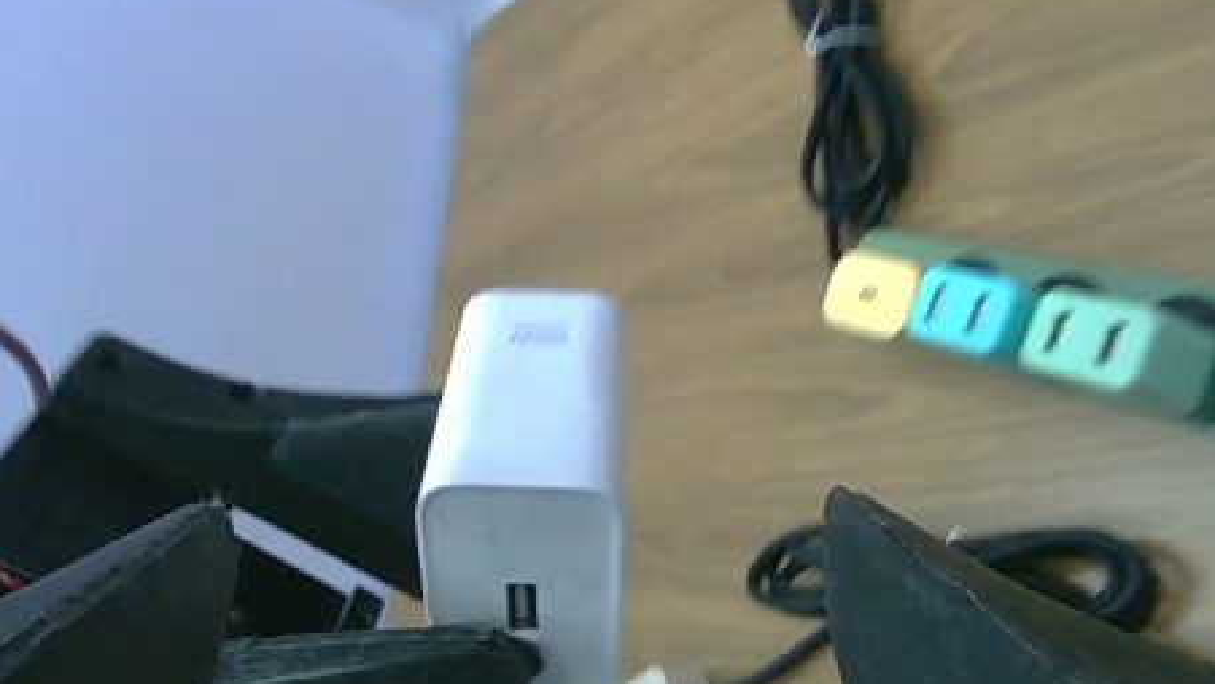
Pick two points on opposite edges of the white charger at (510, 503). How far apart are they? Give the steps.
Real span ≈ 3.1 cm
Endpoints: (418, 503), (620, 503)
Apparent span = 620 - 418 = 202 px
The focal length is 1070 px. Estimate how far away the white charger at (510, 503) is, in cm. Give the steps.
Distance = focal length · real span / apparent span = 1070 · 3.1 / 202 = 16.4 cm
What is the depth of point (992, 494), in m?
0.42
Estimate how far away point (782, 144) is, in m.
0.57
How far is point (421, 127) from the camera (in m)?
1.01
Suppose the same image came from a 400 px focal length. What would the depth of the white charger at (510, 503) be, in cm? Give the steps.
Distance = focal length · real span / apparent span = 400 · 3.1 / 202 = 6.1 cm
